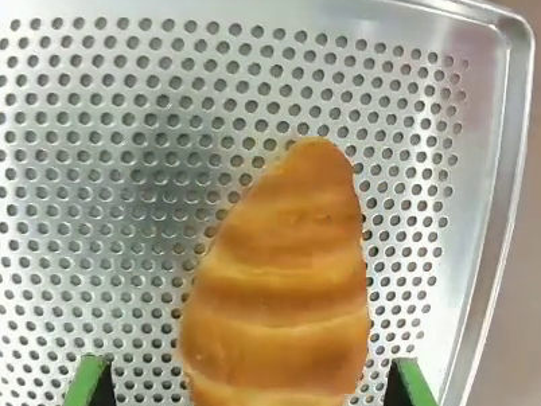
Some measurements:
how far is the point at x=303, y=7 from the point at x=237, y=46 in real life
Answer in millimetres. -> roughly 30 mm
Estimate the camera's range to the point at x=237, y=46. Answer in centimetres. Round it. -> Roughly 17 cm.
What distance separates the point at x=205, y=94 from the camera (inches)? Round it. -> Around 7 in.
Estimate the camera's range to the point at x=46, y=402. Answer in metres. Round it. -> It's roughly 0.19 m from the lens.
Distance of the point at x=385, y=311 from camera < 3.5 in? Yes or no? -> no
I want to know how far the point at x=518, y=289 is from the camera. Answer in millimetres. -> Its depth is about 228 mm.
